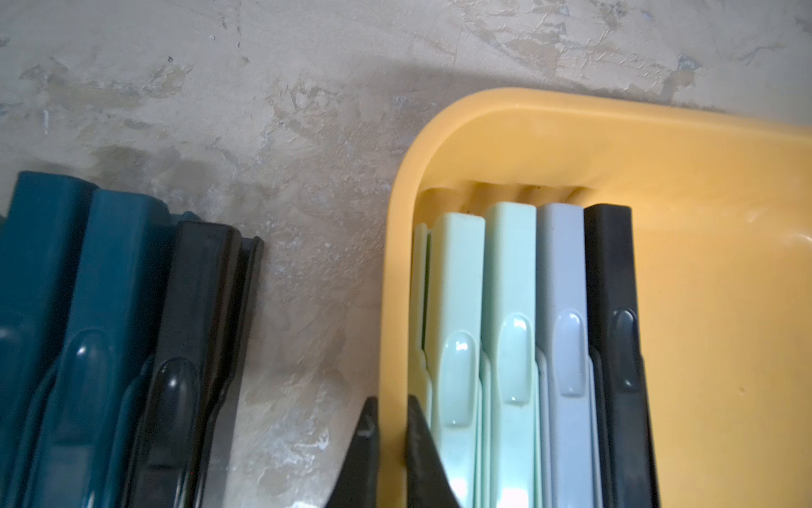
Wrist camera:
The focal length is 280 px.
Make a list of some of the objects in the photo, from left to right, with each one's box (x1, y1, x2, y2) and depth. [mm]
1. black plastic case: [122, 222, 263, 508]; 106 mm
2. light blue plastic case: [424, 213, 485, 508]; 119 mm
3. light blue plastic case: [482, 202, 538, 508]; 123 mm
4. light blue plastic case: [536, 204, 599, 508]; 127 mm
5. black plastic case: [584, 204, 659, 508]; 123 mm

